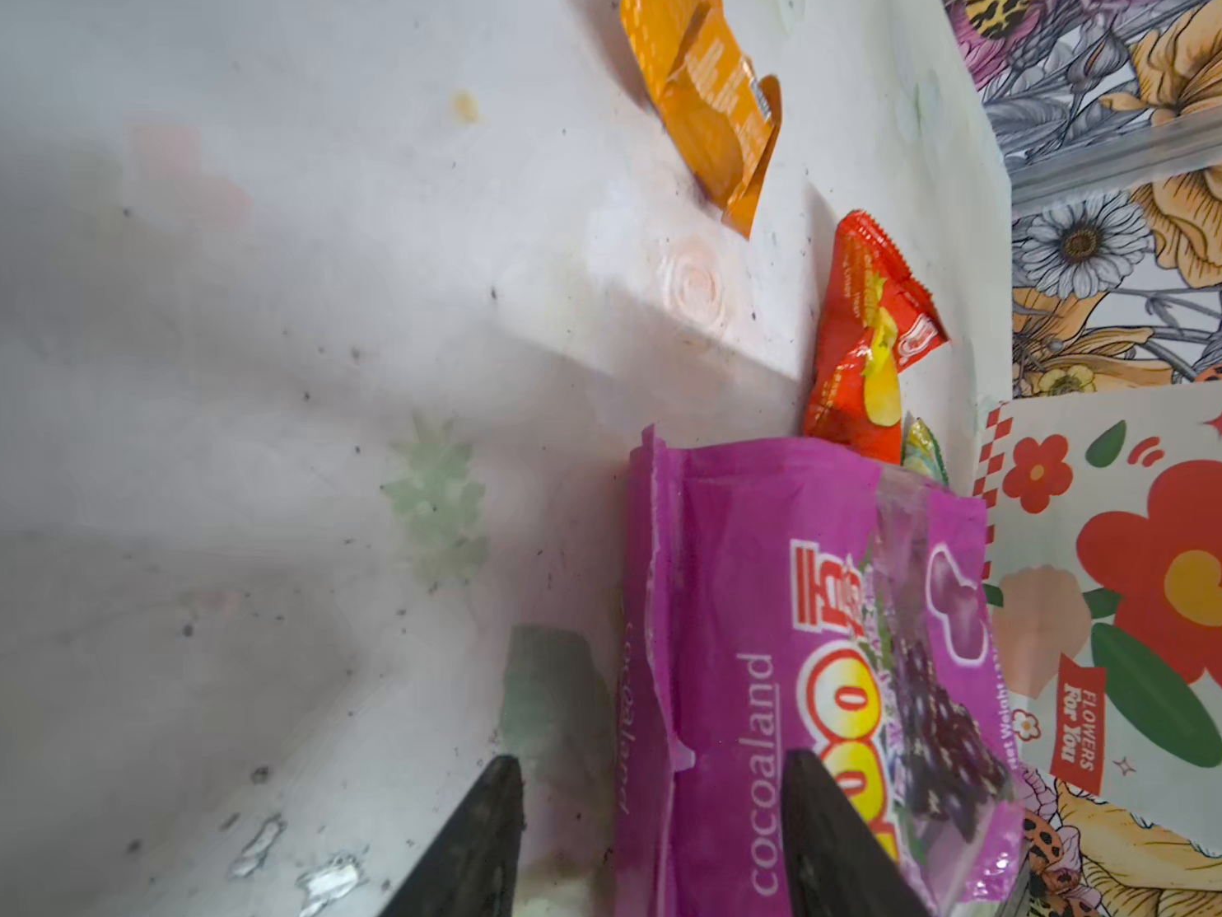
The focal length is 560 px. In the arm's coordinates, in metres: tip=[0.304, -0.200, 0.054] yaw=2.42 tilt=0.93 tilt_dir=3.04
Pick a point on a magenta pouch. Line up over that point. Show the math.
Magenta pouch: at (804, 559)
Where the gripper would land: (510, 713)
Offset right in the picture ≈ 0.040 m
Offset up in the picture ≈ 0.034 m
Picture right, in the arm's axes = (cos(yaw), sin(yaw)) = (cos(2.42), sin(2.42)) = (-0.751, 0.661)
Picture up, in the arm's axes = (-sin(yaw), cos(yaw)) = (-0.661, -0.751)
Move = offset right * picture right + offset up * picture up = 0.040 * (-0.751, 0.661) + 0.034 * (-0.661, -0.751) = (-0.053, 0.001) m
Target = tip + move = (0.304, -0.200) + (-0.053, 0.001) = (0.251, -0.199) m
Length of the move = sqrt((-0.053)^2 + 0.001^2) = 0.053 m
Lined up before moving (within 0.02 m)? 0.053 >= 0.02, so no
